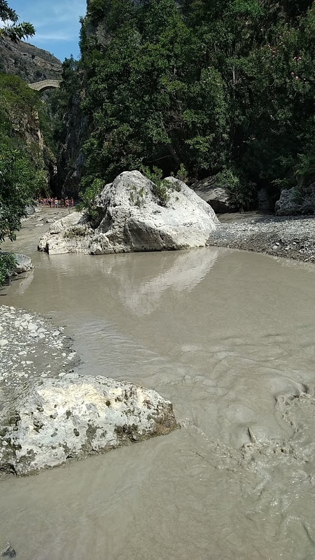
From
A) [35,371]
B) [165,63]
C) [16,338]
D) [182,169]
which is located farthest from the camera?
[165,63]

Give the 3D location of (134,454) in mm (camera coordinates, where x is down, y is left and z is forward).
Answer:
(1510, 202, 3148)

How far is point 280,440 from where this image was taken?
321 cm

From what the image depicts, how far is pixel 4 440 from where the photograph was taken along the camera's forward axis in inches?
119

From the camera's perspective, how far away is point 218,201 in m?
18.4

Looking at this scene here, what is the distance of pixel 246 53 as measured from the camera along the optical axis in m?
20.0

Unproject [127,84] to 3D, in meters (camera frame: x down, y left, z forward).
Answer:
(-11.09, 1.68, 20.58)

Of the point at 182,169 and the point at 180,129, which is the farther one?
the point at 180,129

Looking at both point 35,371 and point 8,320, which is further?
point 8,320

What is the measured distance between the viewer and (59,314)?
689 centimetres

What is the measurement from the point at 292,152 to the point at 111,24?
91.5 ft

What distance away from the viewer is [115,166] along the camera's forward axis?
69.2ft

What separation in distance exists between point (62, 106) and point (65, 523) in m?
56.1

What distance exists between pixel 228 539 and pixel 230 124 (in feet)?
66.7

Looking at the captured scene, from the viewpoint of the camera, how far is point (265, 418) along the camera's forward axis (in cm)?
352

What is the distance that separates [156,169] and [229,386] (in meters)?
11.6

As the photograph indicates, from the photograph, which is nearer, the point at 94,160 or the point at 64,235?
the point at 64,235

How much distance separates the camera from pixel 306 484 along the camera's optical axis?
272cm

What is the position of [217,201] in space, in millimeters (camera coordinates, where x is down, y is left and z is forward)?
(-3985, -3016, 18391)

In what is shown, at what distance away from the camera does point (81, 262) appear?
11961mm

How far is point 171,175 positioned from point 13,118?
36.2 m

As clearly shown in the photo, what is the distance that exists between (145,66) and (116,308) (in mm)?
17533

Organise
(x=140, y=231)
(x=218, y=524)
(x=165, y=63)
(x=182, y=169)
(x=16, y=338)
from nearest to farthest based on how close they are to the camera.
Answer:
(x=218, y=524)
(x=16, y=338)
(x=140, y=231)
(x=182, y=169)
(x=165, y=63)
